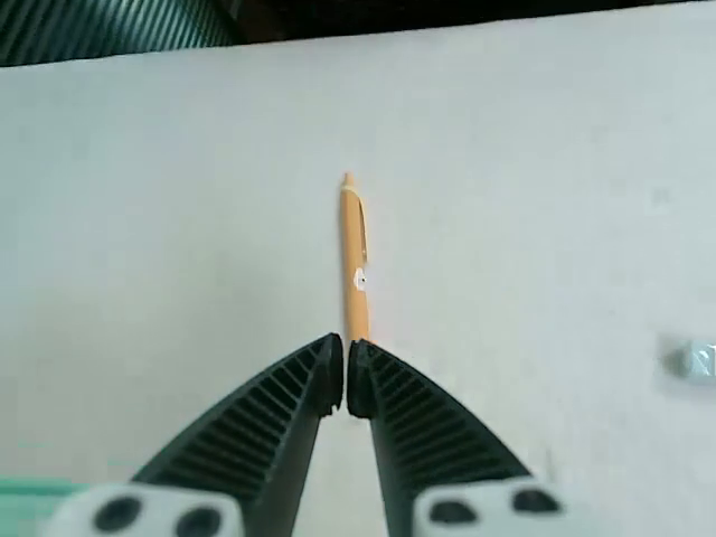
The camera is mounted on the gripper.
The point at column 243, row 330 lies at a distance from the yellow pen at pixel column 355, row 263 of about 7.5cm.
In camera coordinates, the yellow pen at pixel column 355, row 263 has a depth of 28.4cm.
Of the pair the point at column 429, row 285 and the point at column 46, row 250, the one farther out is the point at column 46, row 250.
By my estimate, the point at column 300, row 290 is 28.9cm from the camera.
The vector from the point at column 653, row 329 to the point at column 300, row 290 has a length of 18.3cm.
Given the point at column 653, row 329 and the point at column 243, row 330, the farther one from the lens is the point at column 243, row 330.
Measured from the camera, the point at column 444, row 78 is 31.5cm away.
